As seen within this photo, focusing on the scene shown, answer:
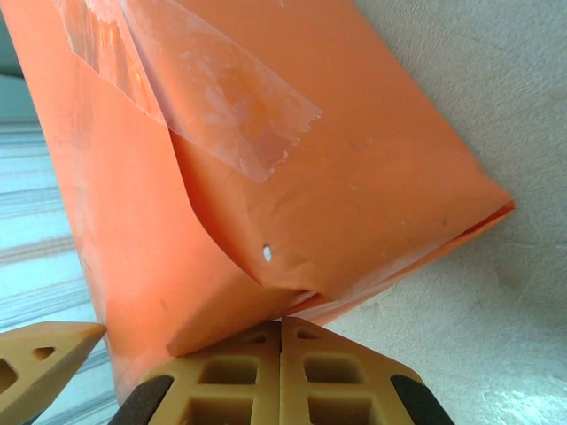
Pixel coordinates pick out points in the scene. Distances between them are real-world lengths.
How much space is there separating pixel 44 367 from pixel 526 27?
167 millimetres

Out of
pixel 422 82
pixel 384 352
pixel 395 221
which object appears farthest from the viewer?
pixel 384 352

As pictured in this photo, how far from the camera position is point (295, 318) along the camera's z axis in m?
0.091

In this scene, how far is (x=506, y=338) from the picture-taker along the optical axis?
89 mm

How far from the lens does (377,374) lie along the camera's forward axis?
6.4 cm

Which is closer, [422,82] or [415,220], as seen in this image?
[415,220]

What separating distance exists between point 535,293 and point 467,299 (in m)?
0.017

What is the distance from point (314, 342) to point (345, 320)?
0.062m

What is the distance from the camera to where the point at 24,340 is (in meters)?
0.119

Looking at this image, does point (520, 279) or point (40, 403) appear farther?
point (40, 403)

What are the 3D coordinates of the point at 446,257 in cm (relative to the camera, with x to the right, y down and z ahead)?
(4.7, 1.3, 9.8)

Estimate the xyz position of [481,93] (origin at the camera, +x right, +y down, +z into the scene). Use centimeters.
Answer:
(4.8, -2.8, 8.4)

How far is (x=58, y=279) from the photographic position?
2.102 ft

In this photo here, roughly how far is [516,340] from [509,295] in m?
0.012

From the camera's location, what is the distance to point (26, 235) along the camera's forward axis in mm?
638

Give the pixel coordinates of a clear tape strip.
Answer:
(221, 88)

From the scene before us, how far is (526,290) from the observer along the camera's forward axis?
8.4 cm

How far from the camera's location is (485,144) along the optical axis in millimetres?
85
